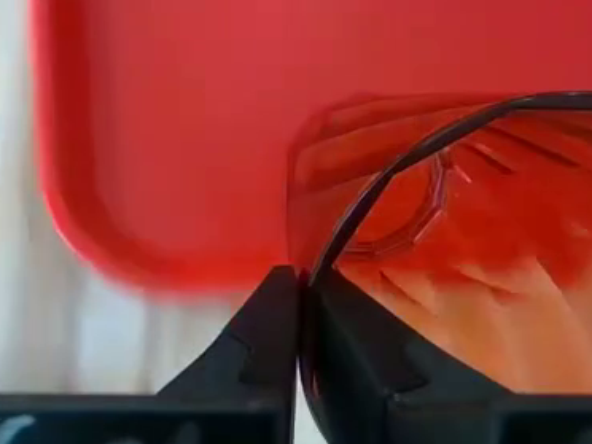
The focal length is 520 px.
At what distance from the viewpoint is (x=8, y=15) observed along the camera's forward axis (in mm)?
255

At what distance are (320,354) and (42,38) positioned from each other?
24.5 centimetres

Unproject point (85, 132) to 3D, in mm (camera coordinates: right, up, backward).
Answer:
(-111, 47, -261)

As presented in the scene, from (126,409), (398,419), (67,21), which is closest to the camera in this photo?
(126,409)

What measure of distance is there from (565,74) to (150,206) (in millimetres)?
241

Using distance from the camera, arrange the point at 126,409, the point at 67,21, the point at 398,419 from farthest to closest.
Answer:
1. the point at 67,21
2. the point at 398,419
3. the point at 126,409

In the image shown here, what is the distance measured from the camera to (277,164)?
0.902 feet

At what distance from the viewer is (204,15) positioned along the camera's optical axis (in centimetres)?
26.7

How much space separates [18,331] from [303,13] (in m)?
0.227

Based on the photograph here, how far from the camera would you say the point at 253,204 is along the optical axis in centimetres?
27.3

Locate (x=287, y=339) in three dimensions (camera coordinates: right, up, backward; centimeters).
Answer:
(-0.1, -1.6, -7.3)

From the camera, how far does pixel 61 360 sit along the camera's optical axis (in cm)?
26.7

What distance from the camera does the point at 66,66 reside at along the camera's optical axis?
10.16 inches

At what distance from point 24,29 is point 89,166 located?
0.262ft

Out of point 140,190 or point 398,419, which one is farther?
point 140,190

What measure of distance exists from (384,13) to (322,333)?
0.236 meters

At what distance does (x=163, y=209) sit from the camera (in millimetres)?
268

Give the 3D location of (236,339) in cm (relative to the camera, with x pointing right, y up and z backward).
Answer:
(-0.8, -1.6, -7.2)

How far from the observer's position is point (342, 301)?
0.289 feet

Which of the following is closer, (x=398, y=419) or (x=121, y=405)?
(x=121, y=405)

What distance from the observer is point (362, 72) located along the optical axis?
0.917 feet

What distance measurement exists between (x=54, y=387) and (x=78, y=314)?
0.041 meters
